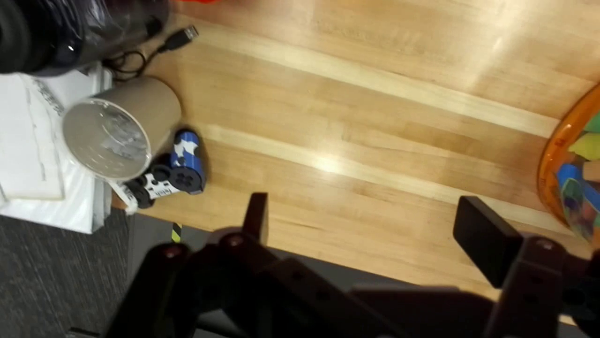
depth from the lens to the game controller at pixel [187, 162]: 47 centimeters
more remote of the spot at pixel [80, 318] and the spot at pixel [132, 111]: The spot at pixel [80, 318]
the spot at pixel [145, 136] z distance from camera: 38 centimeters
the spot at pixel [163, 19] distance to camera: 40 centimeters
